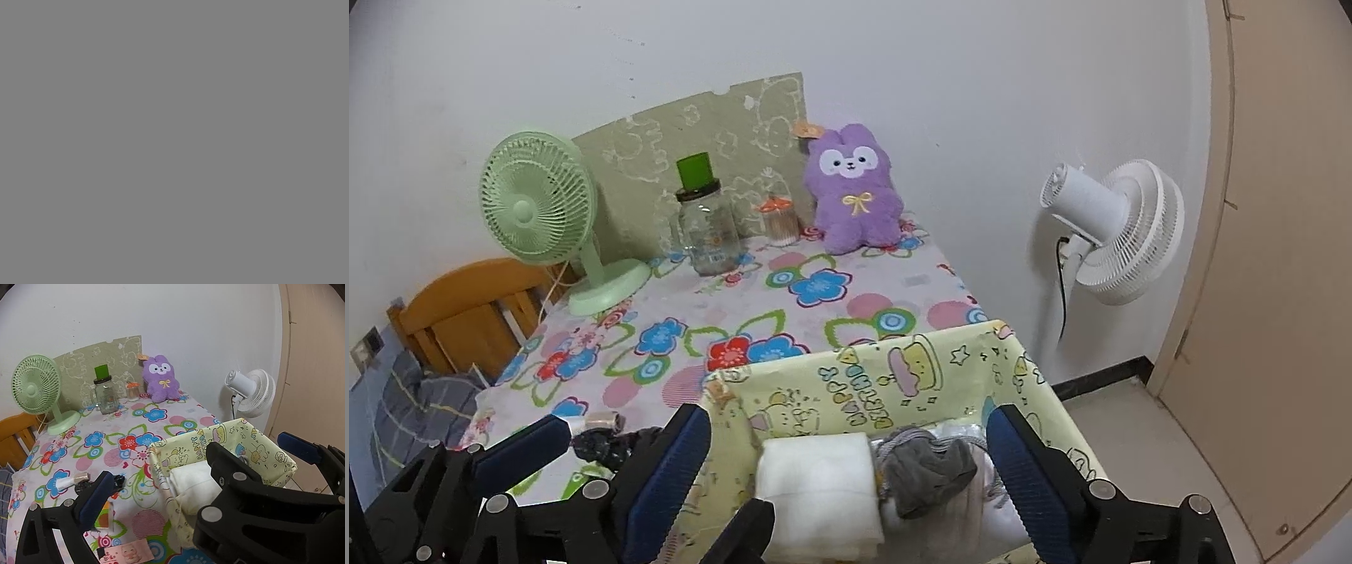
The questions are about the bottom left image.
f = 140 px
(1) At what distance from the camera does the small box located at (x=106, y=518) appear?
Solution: 0.18 meters
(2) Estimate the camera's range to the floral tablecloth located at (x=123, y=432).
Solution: 0.42 meters
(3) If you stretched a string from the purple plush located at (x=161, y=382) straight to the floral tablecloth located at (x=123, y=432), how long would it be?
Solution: 0.25 meters
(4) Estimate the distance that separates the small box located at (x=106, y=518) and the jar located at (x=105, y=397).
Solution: 0.42 meters
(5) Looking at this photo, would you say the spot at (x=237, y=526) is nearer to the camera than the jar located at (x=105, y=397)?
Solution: yes
